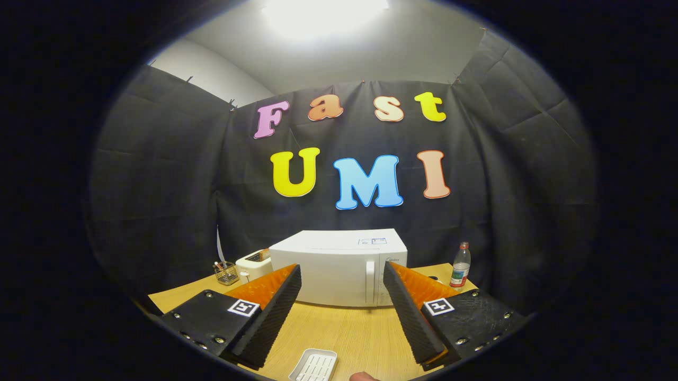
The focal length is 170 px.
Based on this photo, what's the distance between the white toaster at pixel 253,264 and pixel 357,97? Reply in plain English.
Best guess: 1207 mm.
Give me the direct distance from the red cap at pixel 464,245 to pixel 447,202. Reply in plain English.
Roughly 427 mm in a straight line.
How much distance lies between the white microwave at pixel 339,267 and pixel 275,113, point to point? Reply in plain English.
approx 1223 mm
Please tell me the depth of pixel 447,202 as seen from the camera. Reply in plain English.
Approximately 784 mm.
